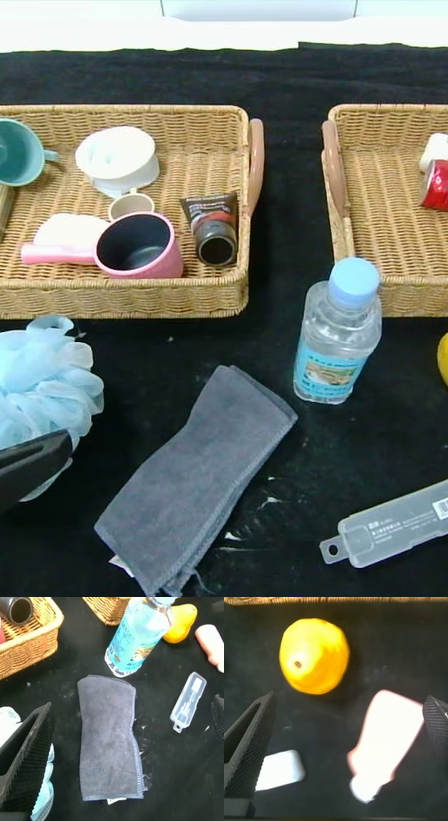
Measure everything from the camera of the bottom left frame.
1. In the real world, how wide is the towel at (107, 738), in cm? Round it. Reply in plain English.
Measured across, the towel at (107, 738) comes to 8 cm.
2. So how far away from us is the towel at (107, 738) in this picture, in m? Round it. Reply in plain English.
The camera sees the towel at (107, 738) at a depth of 0.30 m.
